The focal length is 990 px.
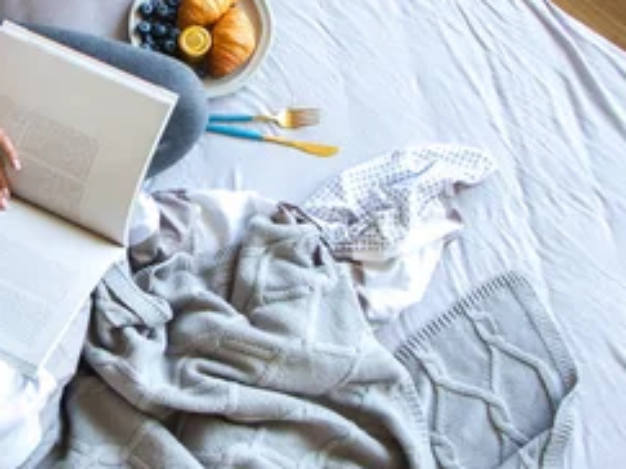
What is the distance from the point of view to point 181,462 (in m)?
1.12

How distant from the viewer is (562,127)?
4.74 feet

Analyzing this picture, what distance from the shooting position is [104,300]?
46.7 inches

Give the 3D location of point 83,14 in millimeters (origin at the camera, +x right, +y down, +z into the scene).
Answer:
(-320, -309, 1344)

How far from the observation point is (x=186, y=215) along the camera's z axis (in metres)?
1.28

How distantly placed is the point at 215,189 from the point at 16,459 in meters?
0.44

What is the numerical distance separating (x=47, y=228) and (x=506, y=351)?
0.59m

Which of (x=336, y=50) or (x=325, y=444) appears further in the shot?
(x=336, y=50)

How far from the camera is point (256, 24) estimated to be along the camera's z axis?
140 cm

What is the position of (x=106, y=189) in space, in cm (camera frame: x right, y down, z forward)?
(-24, -5, 113)

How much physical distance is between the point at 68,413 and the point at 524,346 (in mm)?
575

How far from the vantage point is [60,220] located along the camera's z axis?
116 centimetres

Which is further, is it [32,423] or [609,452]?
[609,452]

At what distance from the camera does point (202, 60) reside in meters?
1.35

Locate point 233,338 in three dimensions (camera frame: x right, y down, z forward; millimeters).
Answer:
(-98, 125, 1203)

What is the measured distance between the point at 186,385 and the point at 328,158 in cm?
38

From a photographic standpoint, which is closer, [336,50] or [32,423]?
[32,423]

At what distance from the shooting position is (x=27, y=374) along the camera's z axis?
1062mm

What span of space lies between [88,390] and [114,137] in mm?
305

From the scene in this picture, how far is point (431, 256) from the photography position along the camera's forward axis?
1.35 m

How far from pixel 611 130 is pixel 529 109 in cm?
11
